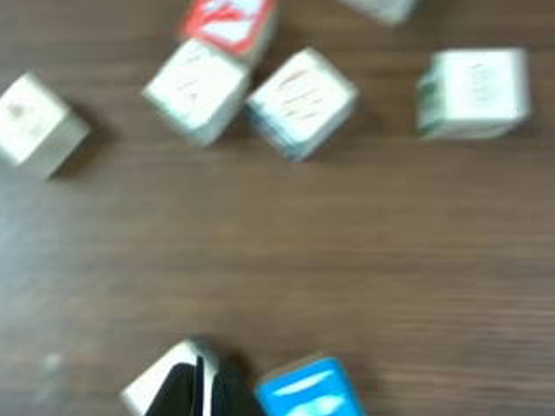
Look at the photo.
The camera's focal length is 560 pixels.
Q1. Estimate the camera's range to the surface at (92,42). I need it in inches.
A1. Approximately 10.4 in.

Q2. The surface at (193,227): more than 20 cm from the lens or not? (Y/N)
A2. Y

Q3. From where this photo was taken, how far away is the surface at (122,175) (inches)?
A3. 10.0 in, roughly.

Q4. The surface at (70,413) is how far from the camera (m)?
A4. Maybe 0.236 m.

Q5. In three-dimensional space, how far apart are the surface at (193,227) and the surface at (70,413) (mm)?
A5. ~96 mm

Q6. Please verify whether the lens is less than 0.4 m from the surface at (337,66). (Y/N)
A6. Y

